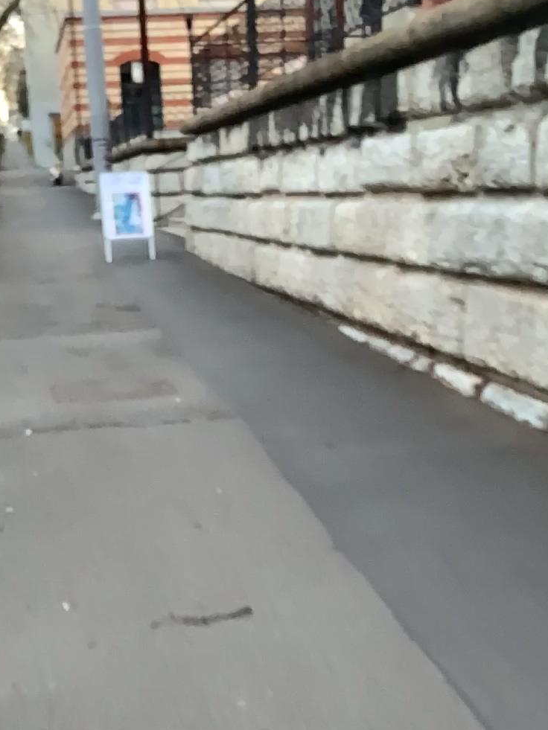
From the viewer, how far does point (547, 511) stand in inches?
182

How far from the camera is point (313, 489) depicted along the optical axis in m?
4.99

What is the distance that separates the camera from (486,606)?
374 cm

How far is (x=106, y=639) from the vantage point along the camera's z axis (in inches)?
140

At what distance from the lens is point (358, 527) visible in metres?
4.51

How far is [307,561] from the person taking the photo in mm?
4172
